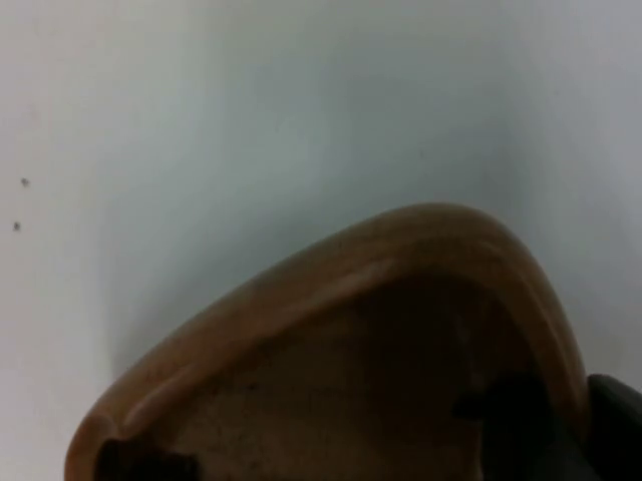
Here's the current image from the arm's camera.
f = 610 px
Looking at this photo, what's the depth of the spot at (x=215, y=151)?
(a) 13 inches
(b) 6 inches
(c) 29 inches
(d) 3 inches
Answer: b
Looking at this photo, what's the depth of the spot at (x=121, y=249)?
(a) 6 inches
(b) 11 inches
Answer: a
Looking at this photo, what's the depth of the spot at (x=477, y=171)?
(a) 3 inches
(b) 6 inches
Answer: b
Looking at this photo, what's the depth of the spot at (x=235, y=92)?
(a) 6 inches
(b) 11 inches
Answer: a
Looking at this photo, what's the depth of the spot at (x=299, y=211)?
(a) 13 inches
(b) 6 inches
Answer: b
